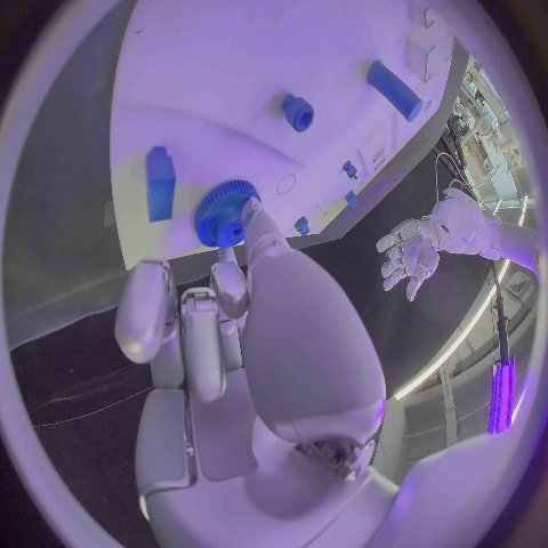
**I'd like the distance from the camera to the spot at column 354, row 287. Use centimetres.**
I'd estimate 94.1 cm.

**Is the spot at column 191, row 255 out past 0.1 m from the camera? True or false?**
True

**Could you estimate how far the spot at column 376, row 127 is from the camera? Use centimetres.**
It's roughly 12.7 cm from the lens.

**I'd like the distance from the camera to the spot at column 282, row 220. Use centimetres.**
It's about 20.8 cm away.

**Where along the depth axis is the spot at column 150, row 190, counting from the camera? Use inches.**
The spot at column 150, row 190 sits about 1.9 in away.

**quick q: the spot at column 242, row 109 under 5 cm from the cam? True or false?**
False

